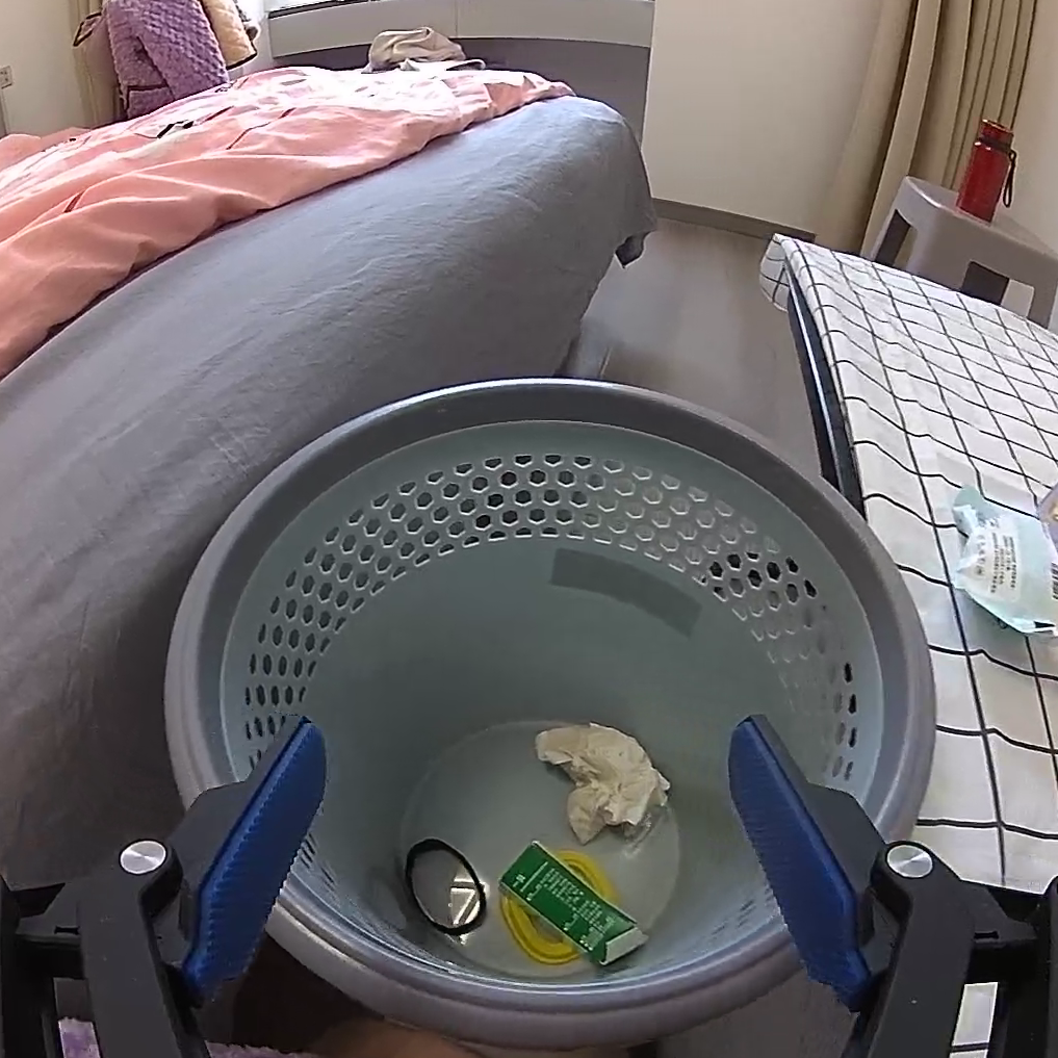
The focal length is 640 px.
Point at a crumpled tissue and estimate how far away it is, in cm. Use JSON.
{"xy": [608, 778], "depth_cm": 40.2}
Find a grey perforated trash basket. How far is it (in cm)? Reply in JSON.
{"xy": [358, 492], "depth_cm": 27.7}
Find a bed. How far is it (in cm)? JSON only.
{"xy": [212, 305], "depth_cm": 31.5}
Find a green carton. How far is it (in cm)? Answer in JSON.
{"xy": [571, 903], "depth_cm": 31.9}
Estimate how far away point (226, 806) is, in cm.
8.4
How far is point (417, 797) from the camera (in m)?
0.416
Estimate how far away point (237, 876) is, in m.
0.074
